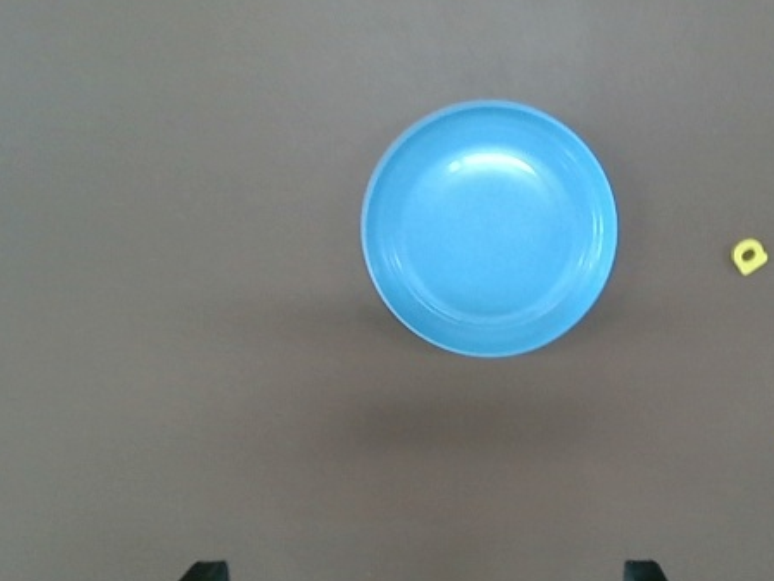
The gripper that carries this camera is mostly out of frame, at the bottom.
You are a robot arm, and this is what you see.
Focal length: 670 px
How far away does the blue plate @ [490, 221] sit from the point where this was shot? 0.535m.
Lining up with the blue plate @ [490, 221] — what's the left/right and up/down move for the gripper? The move is 0.025m to the right and 0.110m up.
